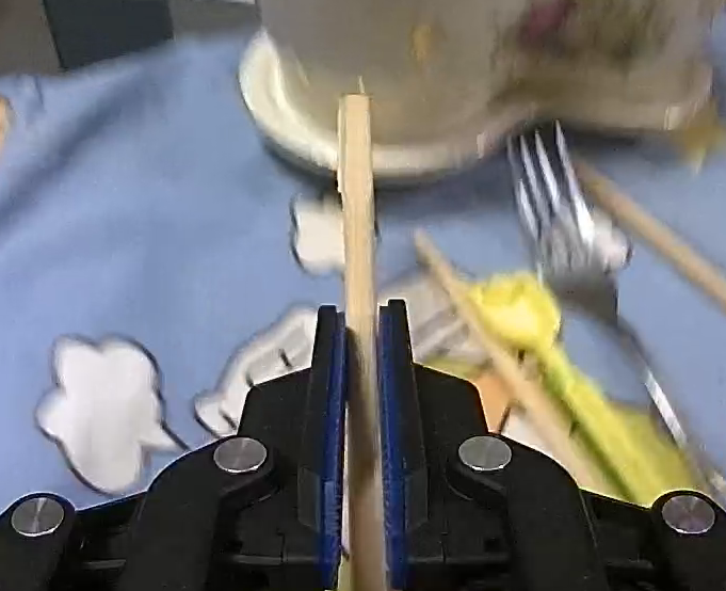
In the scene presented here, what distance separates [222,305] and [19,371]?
63 mm

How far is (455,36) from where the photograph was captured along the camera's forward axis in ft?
0.539

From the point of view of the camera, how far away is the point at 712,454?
0.160m

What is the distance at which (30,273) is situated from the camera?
7.31 inches

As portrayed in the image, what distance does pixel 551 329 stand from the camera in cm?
18.3

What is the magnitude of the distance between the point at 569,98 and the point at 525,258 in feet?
0.198

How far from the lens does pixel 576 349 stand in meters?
0.183

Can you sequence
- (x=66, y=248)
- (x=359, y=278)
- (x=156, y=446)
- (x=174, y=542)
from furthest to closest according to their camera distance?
1. (x=66, y=248)
2. (x=156, y=446)
3. (x=359, y=278)
4. (x=174, y=542)

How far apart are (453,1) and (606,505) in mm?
126

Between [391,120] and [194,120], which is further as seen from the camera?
[194,120]

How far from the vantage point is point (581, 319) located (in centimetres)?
18.9

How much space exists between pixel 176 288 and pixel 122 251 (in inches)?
0.90

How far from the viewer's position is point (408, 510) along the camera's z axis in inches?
3.12

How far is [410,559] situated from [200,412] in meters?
0.107

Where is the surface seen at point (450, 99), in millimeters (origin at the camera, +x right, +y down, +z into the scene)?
(27, -58, 190)

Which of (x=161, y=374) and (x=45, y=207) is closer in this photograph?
(x=161, y=374)

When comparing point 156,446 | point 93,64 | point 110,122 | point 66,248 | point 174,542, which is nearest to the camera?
point 174,542

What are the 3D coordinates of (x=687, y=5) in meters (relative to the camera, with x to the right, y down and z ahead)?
(0.103, -0.086, 0.173)

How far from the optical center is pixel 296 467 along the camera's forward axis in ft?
0.290

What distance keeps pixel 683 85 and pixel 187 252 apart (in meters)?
0.183

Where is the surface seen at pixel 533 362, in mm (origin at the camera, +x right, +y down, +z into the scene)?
(47, 20, 180)

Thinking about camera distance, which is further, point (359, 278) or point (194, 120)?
point (194, 120)

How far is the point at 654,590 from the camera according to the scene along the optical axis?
0.227 feet
